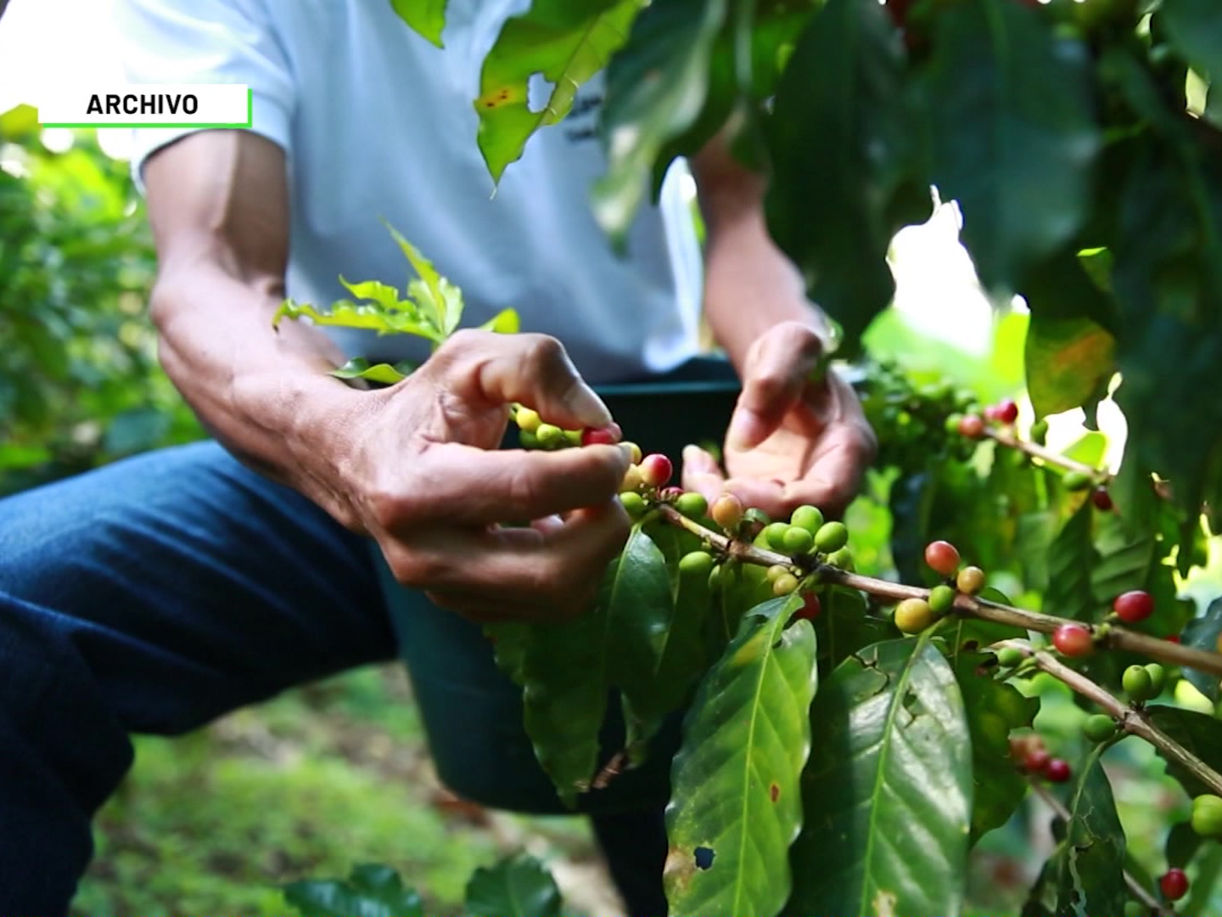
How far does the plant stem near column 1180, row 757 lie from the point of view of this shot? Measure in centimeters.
70.8

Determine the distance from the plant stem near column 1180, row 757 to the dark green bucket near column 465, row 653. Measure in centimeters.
54.4

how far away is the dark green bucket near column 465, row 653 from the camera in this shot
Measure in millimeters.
1121

